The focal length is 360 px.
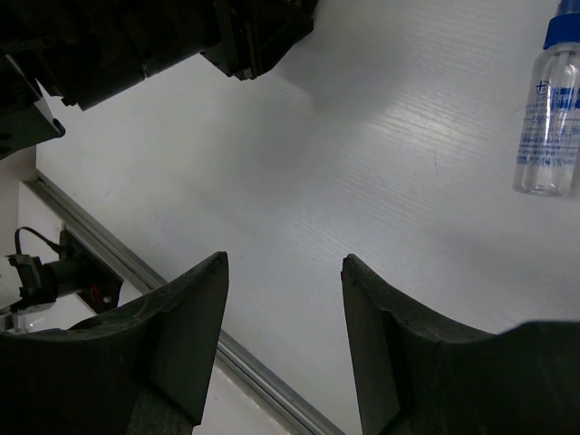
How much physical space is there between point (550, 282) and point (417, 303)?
216mm

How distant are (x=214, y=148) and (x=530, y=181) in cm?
31.4

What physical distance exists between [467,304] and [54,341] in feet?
0.960

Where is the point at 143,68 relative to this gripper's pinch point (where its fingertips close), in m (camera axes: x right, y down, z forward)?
(-0.094, -0.114, 0.080)

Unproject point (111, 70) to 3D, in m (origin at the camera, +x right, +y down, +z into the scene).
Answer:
(-0.114, -0.089, 0.216)

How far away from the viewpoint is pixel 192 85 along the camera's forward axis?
420 millimetres

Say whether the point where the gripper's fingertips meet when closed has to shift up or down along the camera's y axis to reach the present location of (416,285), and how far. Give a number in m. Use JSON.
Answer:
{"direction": "down", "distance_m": 0.041}

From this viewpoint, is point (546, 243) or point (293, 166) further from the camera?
point (293, 166)

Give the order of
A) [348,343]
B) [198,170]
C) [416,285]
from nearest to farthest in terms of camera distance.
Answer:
1. [416,285]
2. [348,343]
3. [198,170]

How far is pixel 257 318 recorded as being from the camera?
415mm

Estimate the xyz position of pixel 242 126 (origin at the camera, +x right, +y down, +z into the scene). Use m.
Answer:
(-0.060, -0.096, 0.385)

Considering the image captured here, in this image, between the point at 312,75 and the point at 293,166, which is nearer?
the point at 312,75

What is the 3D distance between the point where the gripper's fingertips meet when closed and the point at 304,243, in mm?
212

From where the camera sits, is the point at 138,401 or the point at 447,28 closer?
the point at 138,401

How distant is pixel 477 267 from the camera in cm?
27.3

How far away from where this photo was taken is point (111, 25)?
19.4 centimetres

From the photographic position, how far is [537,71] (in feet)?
0.728

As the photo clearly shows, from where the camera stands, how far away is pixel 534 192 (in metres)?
0.230

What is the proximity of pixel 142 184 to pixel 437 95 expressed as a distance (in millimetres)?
406

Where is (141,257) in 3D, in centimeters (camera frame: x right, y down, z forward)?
(-23.6, 6.5, 53.6)

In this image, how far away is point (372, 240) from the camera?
0.318 m

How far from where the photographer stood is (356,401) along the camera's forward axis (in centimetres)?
35.5

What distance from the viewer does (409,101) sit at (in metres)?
0.283

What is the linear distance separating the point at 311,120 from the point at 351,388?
267 mm

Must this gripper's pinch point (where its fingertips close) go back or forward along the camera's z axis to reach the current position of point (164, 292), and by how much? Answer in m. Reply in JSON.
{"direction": "back", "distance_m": 0.050}

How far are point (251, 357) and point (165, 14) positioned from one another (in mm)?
369

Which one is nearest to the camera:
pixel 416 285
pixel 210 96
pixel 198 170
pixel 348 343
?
pixel 416 285
